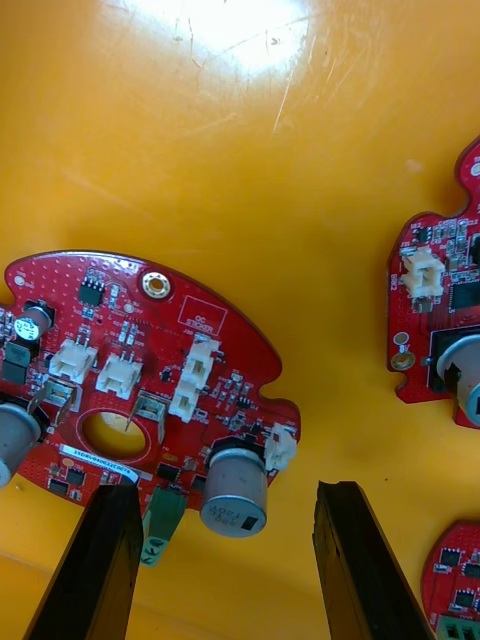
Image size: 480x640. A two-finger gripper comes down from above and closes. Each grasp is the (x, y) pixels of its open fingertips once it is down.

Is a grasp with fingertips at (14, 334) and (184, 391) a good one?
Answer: No

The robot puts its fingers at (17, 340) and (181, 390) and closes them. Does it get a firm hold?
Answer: No

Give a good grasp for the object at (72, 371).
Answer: [[93, 406], [108, 315]]

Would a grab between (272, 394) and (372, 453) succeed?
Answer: No

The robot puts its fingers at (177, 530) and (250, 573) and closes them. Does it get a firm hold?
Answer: No

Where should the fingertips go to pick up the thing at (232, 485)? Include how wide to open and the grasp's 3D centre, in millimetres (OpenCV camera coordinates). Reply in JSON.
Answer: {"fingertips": [[204, 437], [284, 498]], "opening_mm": 31, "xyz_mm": [4, 42, 103]}

